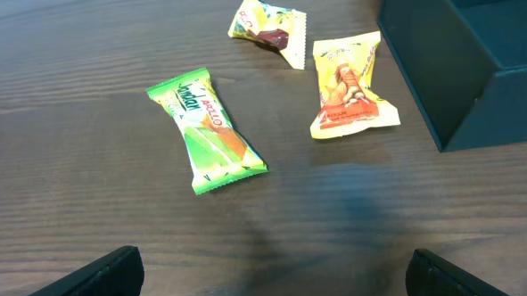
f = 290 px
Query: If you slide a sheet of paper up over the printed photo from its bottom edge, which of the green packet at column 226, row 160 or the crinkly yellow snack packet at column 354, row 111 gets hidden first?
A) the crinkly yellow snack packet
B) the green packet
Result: B
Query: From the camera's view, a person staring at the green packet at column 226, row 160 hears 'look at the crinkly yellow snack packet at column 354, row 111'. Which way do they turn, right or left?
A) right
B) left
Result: A
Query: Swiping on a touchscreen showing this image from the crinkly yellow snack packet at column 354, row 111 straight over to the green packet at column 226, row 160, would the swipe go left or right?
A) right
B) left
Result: B
